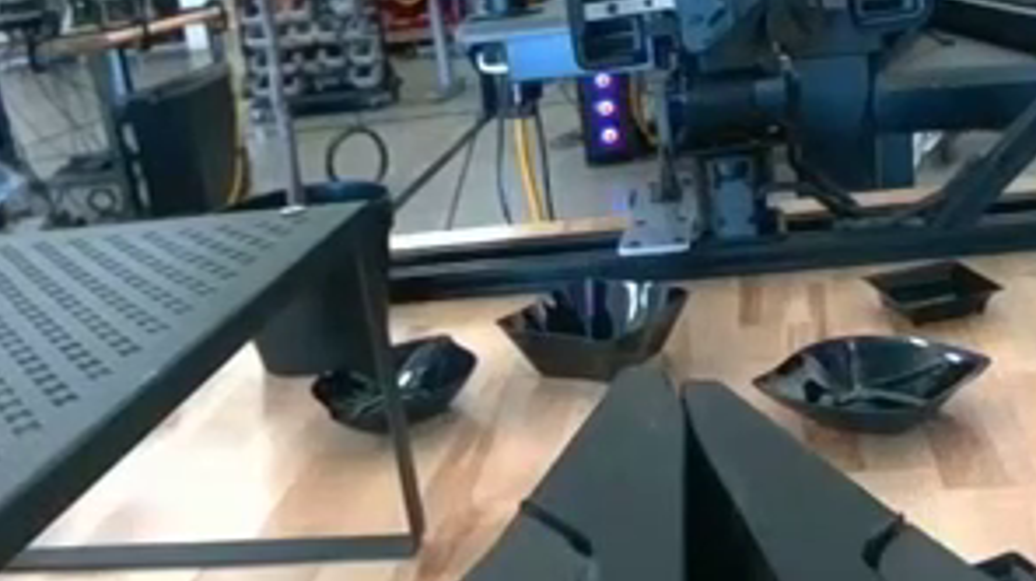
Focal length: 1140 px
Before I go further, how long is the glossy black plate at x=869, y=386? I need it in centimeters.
11.5
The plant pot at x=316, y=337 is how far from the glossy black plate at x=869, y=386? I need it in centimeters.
34.5
